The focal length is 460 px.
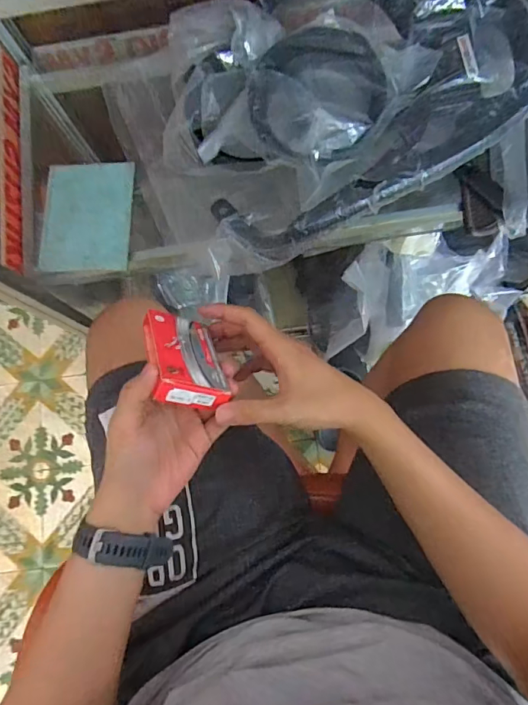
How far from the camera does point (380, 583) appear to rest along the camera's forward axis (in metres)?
0.412

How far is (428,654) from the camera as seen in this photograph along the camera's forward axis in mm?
352

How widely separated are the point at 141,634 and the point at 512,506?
351mm

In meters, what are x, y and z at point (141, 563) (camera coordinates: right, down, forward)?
(-0.094, 0.162, 0.355)

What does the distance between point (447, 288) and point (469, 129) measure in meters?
0.398

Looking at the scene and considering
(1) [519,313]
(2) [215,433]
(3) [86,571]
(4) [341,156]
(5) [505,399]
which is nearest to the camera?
(3) [86,571]

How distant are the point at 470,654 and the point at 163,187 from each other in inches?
22.75

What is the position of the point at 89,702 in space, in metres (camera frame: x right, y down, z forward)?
(-0.122, 0.245, 0.323)

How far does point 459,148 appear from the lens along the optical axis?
49.1 centimetres

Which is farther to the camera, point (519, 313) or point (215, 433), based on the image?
point (519, 313)

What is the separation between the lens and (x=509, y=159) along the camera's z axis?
0.546 meters

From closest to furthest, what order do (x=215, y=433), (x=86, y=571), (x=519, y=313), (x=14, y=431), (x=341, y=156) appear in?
(x=86, y=571) → (x=215, y=433) → (x=341, y=156) → (x=519, y=313) → (x=14, y=431)

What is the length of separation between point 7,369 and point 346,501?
87.0 cm

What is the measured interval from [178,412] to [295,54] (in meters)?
0.437

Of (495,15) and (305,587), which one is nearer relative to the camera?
(305,587)

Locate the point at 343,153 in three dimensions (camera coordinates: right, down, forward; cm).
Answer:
(8.9, -22.5, 52.3)

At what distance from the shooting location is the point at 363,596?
0.404 m

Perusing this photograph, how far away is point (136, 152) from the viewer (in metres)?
0.610

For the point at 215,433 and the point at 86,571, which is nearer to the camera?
the point at 86,571

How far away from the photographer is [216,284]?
2.956 feet

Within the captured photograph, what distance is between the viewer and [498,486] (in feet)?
1.416

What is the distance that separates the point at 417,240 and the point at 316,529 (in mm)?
558

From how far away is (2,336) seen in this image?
105.5 cm
